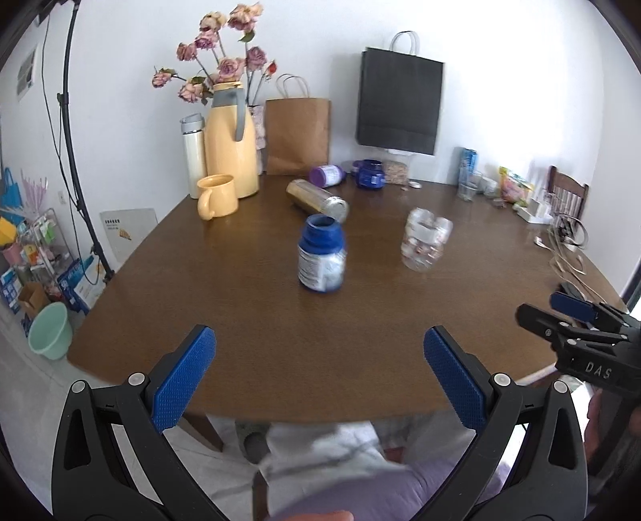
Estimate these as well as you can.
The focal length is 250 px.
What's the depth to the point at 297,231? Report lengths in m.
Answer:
0.488 m
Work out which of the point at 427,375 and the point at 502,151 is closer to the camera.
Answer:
The point at 427,375
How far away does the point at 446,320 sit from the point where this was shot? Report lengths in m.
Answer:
0.311 m
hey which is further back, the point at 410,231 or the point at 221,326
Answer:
The point at 410,231
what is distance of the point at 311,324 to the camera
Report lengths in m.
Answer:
0.304 m
